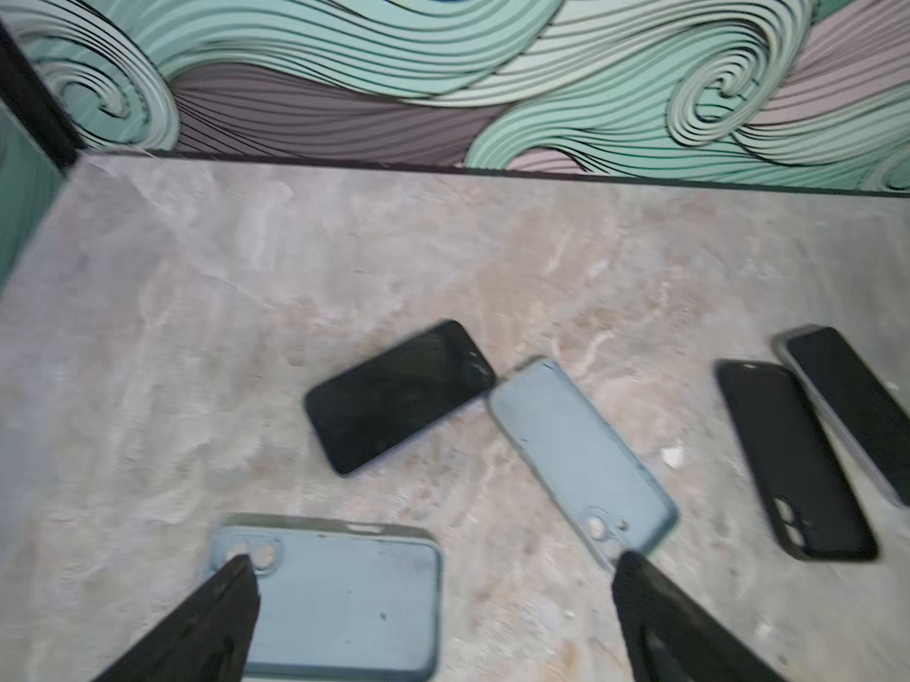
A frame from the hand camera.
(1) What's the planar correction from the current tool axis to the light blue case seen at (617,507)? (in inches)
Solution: right 5.5 inches / down 5.4 inches
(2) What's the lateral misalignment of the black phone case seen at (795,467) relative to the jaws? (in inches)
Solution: right 11.8 inches
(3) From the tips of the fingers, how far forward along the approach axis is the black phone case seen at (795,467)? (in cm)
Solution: around 17.4 centimeters
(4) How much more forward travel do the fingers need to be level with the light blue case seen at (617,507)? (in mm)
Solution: around 143 millimeters
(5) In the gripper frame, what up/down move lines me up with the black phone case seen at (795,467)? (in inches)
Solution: down 5.2 inches
